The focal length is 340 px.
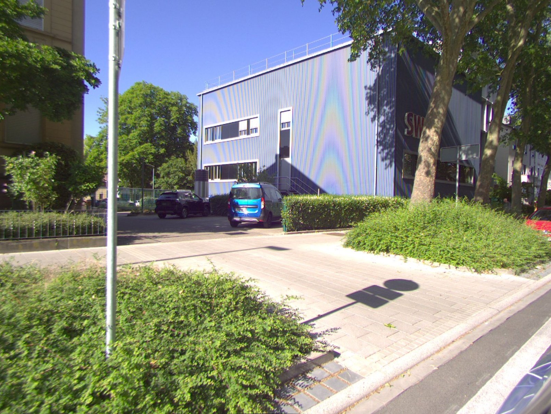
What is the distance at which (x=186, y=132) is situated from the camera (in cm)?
4832

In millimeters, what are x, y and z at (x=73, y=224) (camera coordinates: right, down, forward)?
(-4579, 370, 7608)

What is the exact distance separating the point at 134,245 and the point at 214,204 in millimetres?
15757

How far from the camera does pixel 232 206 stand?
44.9 feet

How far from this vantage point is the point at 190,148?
49.6m

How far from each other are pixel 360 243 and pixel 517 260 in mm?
3465

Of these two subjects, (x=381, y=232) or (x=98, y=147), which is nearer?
(x=381, y=232)

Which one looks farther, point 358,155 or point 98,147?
point 98,147

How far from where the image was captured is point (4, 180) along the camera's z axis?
10.1 metres

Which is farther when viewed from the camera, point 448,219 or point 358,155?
point 358,155

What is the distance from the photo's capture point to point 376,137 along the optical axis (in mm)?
23615

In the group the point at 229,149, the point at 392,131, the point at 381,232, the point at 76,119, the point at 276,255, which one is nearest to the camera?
the point at 276,255

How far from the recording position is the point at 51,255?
6565mm

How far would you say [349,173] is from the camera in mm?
25033

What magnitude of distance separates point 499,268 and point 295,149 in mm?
21790

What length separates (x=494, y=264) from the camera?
7.49 meters

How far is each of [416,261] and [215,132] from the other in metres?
30.6

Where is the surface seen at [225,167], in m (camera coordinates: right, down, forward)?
(-5.09, -3.87, 34.44)

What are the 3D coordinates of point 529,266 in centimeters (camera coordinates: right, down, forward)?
(563, 127, 780)

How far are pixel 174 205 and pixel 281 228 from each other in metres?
8.69

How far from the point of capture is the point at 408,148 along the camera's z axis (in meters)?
23.8

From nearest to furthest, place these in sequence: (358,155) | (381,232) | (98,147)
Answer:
(381,232), (358,155), (98,147)

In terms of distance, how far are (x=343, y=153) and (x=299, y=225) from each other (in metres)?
14.2
